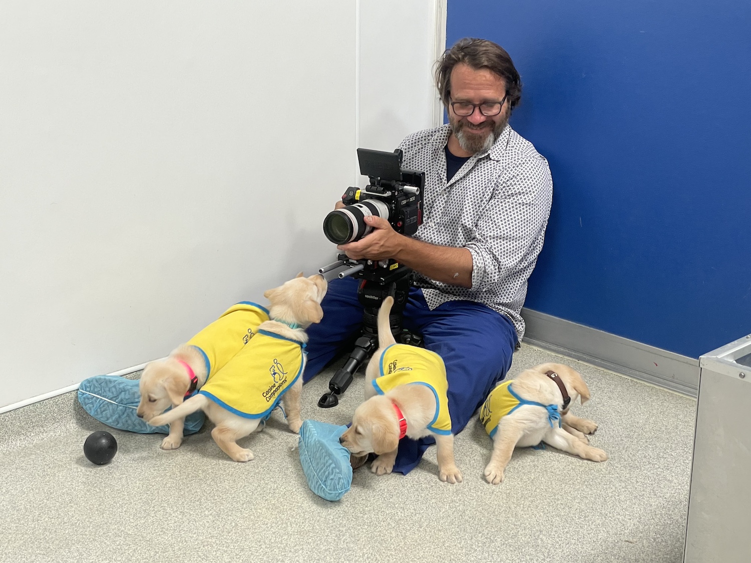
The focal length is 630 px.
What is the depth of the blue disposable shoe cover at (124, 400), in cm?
183.7
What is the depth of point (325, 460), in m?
1.556
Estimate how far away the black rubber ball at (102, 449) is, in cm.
168.4
